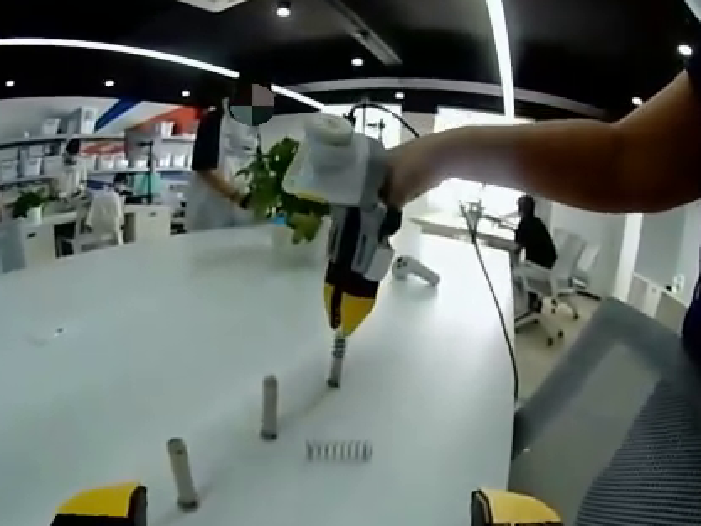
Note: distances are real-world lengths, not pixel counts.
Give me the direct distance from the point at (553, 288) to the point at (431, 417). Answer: I'd say 3.39 m.
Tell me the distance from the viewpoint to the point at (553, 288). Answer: Approximately 3.11 m.
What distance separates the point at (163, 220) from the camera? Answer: That's 3.14 m.
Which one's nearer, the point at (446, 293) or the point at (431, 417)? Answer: It's the point at (431, 417).
